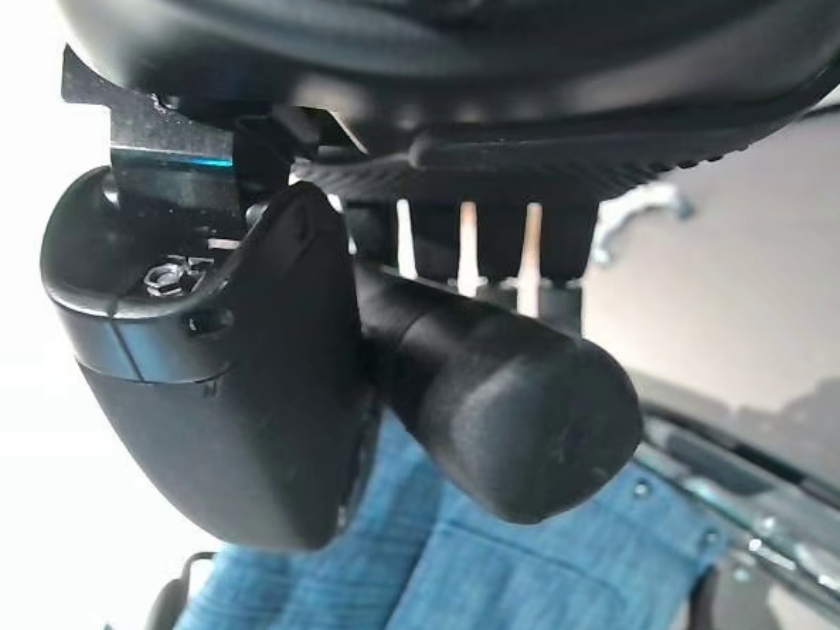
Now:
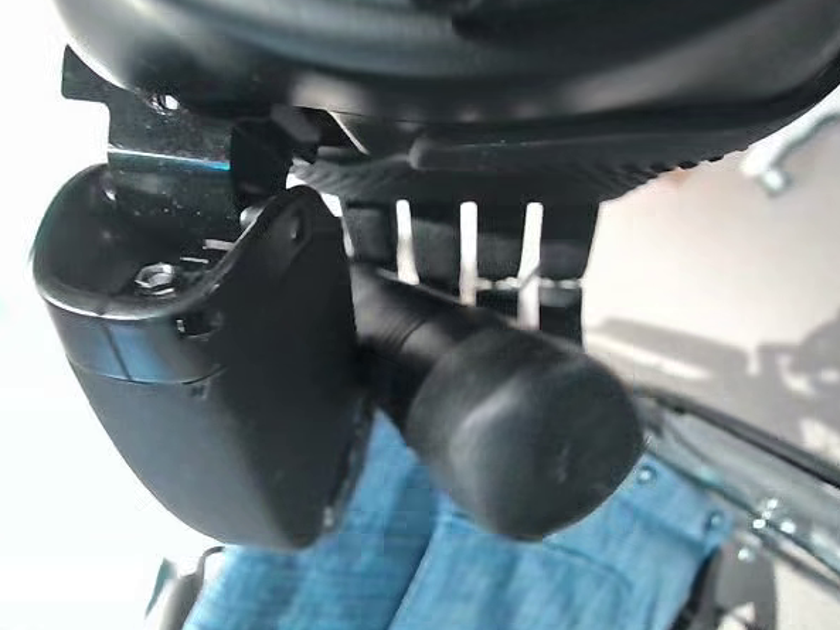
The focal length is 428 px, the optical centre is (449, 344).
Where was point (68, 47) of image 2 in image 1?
on the gripper
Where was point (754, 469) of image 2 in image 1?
hidden
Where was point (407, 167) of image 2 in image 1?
on the gripper
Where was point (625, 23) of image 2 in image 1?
on the gripper
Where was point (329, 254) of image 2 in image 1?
on the gripper
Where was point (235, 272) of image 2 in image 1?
on the gripper
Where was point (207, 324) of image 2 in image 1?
on the gripper
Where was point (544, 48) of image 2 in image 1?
on the gripper
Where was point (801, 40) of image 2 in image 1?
on the gripper
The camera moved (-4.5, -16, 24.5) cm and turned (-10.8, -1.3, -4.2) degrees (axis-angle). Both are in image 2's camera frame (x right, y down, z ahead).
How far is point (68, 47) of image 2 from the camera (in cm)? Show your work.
In image 1: it moves with the camera, so can't triangulate
Depth by eye ≈ 4.9 cm
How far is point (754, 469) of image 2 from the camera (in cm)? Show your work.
In image 1: hidden, so can't triangulate
Depth by eye ≈ 25.1 cm
